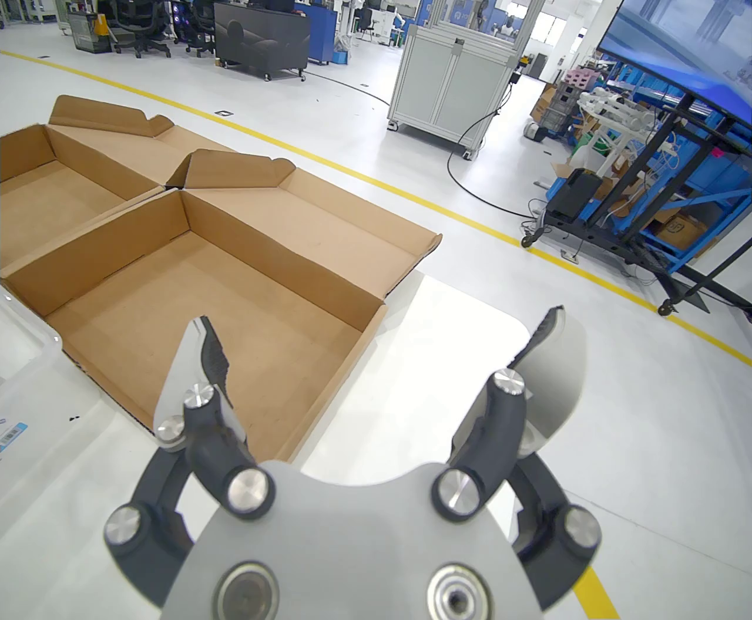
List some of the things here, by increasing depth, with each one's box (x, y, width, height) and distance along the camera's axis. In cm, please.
1. open cardboard box: [5, 150, 436, 310]; 37.1 cm
2. gray metal cabinet: [388, 0, 156, 159]; 232.3 cm
3. black office chair: [109, 0, 62, 58]; 274.7 cm
4. black office chair: [186, 0, 29, 58]; 301.6 cm
5. blue cabinet: [294, 2, 43, 62]; 369.4 cm
6. black office chair: [358, 7, 16, 34]; 625.4 cm

